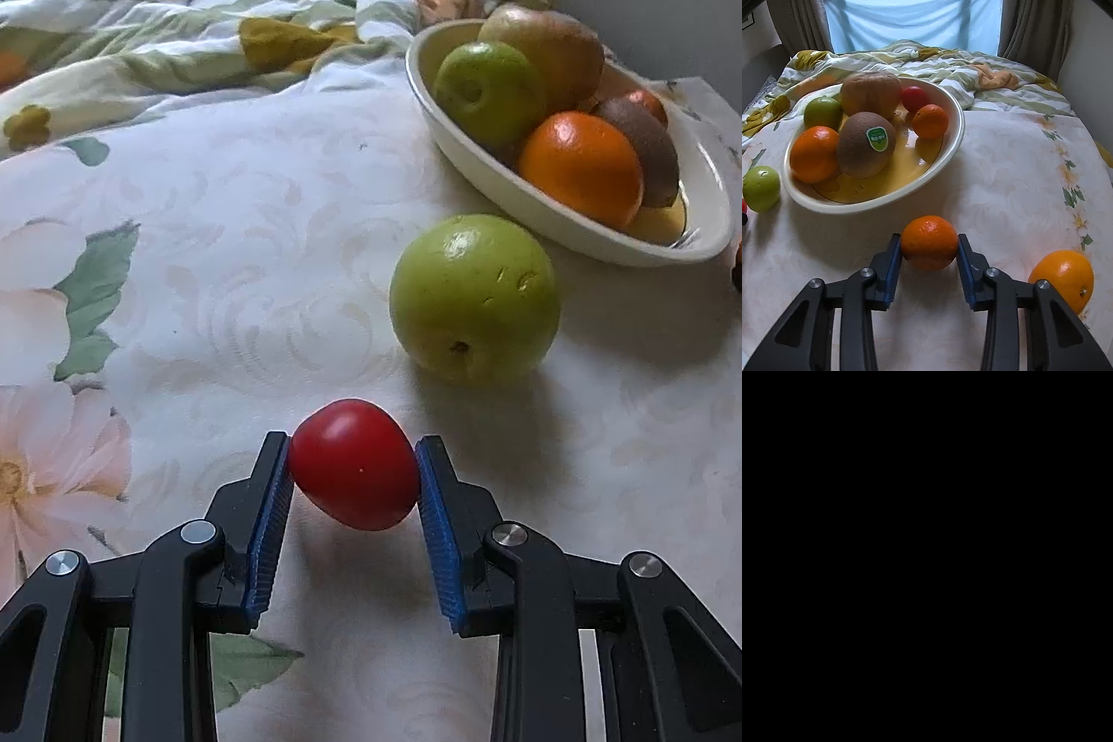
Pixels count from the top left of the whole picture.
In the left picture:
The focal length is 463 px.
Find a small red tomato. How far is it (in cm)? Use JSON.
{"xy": [356, 462], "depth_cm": 10.2}
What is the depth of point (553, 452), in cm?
14.7
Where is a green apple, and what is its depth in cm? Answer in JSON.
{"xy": [473, 299], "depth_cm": 11.9}
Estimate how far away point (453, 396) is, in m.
0.15
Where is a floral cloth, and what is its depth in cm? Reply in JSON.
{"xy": [224, 290], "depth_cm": 16.2}
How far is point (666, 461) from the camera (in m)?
0.15
